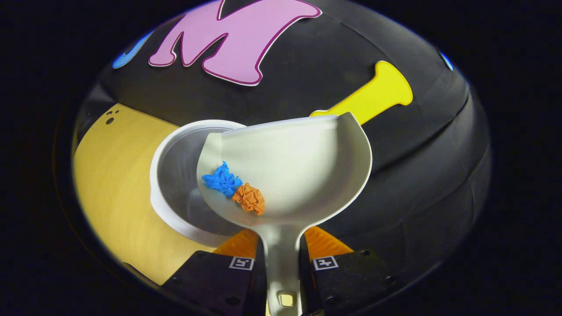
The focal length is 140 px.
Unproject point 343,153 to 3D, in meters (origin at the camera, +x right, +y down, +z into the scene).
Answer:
(0.077, -0.011, 0.162)

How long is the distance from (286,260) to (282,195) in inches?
3.36

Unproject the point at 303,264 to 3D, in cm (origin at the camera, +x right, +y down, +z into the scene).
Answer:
(1.4, 7.7, 6.7)

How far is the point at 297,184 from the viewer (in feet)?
0.52

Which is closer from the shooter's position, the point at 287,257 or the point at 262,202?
the point at 287,257

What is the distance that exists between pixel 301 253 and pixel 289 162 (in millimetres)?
113

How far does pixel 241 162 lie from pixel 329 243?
0.476 feet

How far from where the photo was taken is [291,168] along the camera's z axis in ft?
0.54

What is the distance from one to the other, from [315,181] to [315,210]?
0.04 meters

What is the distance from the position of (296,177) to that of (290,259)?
101mm

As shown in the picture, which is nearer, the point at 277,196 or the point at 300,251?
the point at 300,251

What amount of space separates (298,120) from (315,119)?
23mm

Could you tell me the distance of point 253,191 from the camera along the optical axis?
0.529 ft

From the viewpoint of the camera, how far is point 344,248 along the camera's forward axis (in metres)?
0.08

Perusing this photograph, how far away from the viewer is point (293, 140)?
0.556ft

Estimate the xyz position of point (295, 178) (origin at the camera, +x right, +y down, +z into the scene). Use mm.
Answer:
(16, 23, 161)

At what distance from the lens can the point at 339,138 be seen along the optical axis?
0.540 feet

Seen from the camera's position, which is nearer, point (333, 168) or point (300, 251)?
point (300, 251)

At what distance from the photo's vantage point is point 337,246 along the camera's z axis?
89mm

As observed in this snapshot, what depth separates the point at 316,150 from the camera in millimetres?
165

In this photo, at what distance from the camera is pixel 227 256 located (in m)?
0.07
